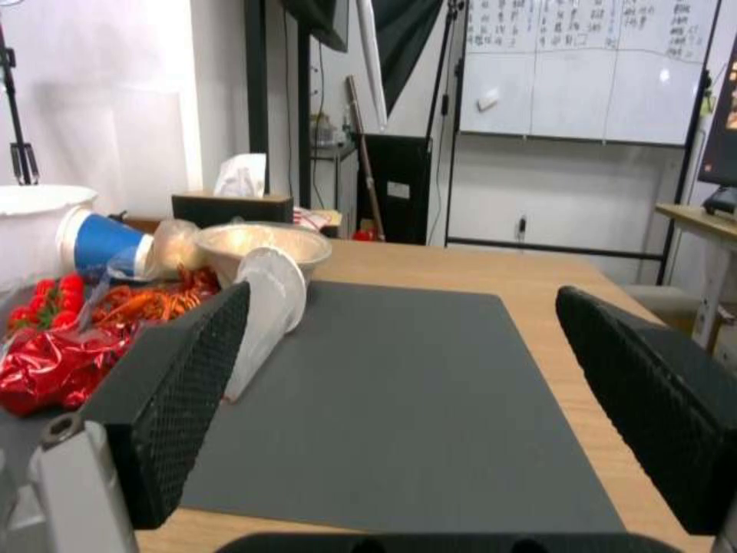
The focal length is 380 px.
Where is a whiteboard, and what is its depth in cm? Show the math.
Position in the image: (583, 69)
Edges: (465, 59), (700, 73)
Span in pixels = √((700 − 465)² + (73 − 59)²) = 235 px
Real span ≈ 141.9 cm
Distance from the camera = focal length × real span / span in pixels = 380 × 141.9 / 235 = 229.5 cm
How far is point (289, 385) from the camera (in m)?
0.375
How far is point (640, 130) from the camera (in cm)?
236.9
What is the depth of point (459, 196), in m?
2.910
